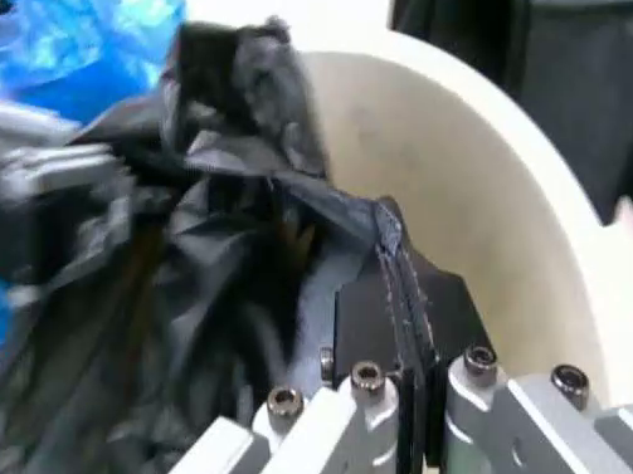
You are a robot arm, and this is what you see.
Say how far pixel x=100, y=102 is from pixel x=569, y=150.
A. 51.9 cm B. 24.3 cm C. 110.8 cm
A. 51.9 cm

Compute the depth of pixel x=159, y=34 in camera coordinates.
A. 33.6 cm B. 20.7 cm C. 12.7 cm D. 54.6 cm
D. 54.6 cm

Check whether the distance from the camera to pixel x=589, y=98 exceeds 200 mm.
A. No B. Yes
B. Yes

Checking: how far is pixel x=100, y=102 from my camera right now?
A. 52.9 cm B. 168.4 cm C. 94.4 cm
A. 52.9 cm

